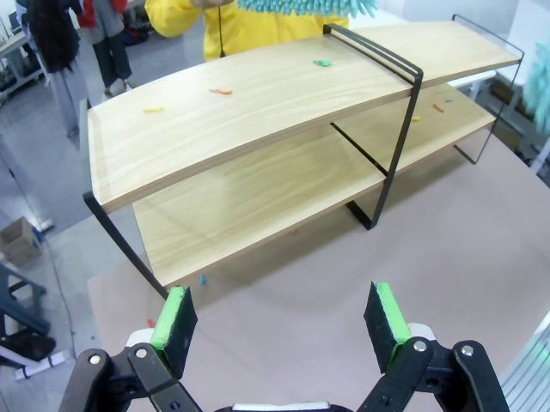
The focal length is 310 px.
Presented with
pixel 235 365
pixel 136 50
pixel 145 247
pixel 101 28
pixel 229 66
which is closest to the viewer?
pixel 229 66

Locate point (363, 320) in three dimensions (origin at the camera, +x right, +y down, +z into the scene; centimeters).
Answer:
(15.8, 19.8, 52.1)

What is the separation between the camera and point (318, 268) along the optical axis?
23.16 inches

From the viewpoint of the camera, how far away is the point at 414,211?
65.7 centimetres

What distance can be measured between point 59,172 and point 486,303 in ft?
8.69

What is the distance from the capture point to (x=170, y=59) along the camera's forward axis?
122.39 inches

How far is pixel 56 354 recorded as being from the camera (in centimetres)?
119.5

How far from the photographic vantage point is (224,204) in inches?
19.24

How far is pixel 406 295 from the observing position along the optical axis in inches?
21.35

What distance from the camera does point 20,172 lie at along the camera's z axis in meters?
2.07

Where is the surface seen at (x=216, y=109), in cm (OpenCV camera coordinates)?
(-6.5, -11.4, 33.5)

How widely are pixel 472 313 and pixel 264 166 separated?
0.50 meters

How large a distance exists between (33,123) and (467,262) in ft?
12.23

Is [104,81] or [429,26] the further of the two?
[104,81]

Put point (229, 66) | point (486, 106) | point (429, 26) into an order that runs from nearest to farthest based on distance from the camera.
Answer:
point (229, 66)
point (429, 26)
point (486, 106)

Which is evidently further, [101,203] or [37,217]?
[37,217]

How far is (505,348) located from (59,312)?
188.5 centimetres

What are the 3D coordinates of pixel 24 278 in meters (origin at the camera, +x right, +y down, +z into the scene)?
(-1.385, 0.377, 1.297)

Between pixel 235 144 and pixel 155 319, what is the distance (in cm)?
40.5

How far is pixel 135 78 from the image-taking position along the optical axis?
9.515 feet

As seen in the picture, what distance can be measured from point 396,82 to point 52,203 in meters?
2.29

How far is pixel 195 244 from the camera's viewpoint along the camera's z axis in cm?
44.6
